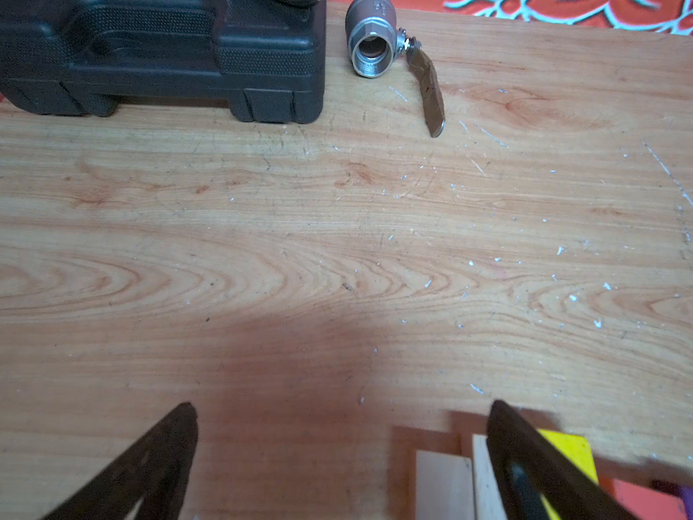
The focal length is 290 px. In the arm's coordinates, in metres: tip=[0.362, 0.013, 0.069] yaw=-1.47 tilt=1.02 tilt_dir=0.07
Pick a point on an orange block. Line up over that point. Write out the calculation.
Orange block: pixel (650, 504)
Going straight down, the gripper lands at: (337, 424)
Error right in the picture ≈ 0.132 m
Error up in the picture ≈ -0.028 m
Picture right, in the arm's axes = (cos(yaw), sin(yaw)) = (cos(-1.47), sin(-1.47)) = (0.101, -0.995)
Picture up, in the arm's axes = (-sin(yaw), cos(yaw)) = (0.995, 0.101)
Move = error right · picture right + error up · picture up = 0.132 · (0.101, -0.995) + (-0.028) · (0.995, 0.101) = (-0.015, -0.134) m
Goal = tip + move = (0.362, 0.013) + (-0.015, -0.134) = (0.347, -0.121) m
Length of the move = √((-0.015)² + (-0.134)²) = 0.135 m
Lined up to begin with (within 0.02 m)? 0.135 ≥ 0.02, so no
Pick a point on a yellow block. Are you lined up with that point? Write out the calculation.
Yellow block: pixel (572, 445)
Going straight down, the gripper lands at: (337, 424)
Error right in the picture ≈ 0.106 m
Error up in the picture ≈ -0.008 m
Picture right, in the arm's axes = (cos(yaw), sin(yaw)) = (cos(-1.47), sin(-1.47)) = (0.101, -0.995)
Picture up, in the arm's axes = (-sin(yaw), cos(yaw)) = (0.995, 0.101)
Move = error right · picture right + error up · picture up = 0.106 · (0.101, -0.995) + (-0.008) · (0.995, 0.101) = (0.003, -0.106) m
Goal = tip + move = (0.362, 0.013) + (0.003, -0.106) = (0.365, -0.093) m
Length of the move = √(0.003² + (-0.106)²) = 0.106 m
Lined up (within 0.02 m)? 0.106 ≥ 0.02, so no
